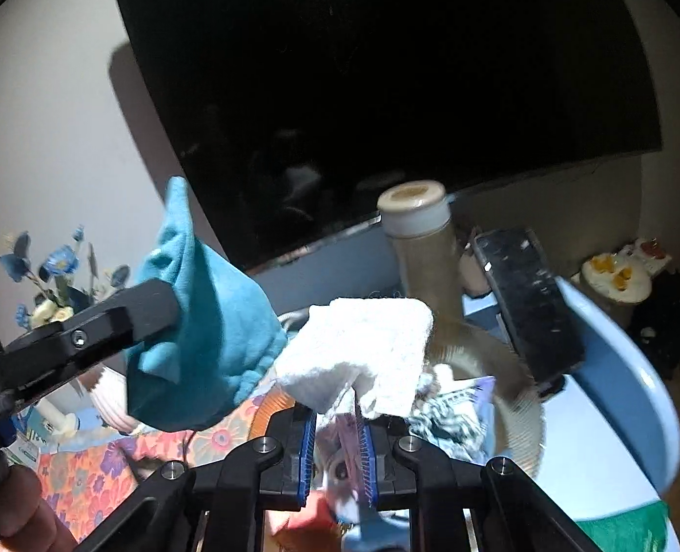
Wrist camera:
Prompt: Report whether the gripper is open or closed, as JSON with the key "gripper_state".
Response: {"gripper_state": "closed"}

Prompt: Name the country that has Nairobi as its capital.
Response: Nairobi is the capital of Kenya.

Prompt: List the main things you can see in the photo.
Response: Cloths, phone, lidded container, flowers, dark screen, floral fabric

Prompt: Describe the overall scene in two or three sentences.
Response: A black gripper reaches over a cluttered table, with a white cloth at its tips and a teal cloth off to the left. Behind them are a tall container with a pale lid, a dark phone-like device and a large black screen. Blue and white flowers and a colourful floral fabric are on the left.

Prompt: Is the folded white cloth at pixel 363,349 in excess of 20 centimetres from the lens?
Response: no

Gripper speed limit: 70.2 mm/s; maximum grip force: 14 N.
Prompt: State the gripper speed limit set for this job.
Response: 70.2 mm/s

